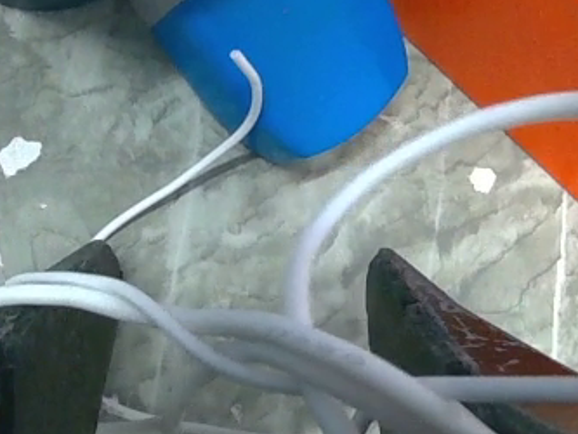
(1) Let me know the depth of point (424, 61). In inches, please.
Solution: around 7.3 inches
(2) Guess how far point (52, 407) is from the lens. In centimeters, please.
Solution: around 10.9 centimeters
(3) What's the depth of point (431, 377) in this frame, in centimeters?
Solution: around 9.0 centimeters
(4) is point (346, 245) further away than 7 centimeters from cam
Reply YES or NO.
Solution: YES
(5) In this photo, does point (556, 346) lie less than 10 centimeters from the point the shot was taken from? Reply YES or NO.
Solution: NO
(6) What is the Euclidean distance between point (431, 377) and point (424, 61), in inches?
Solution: around 4.4 inches
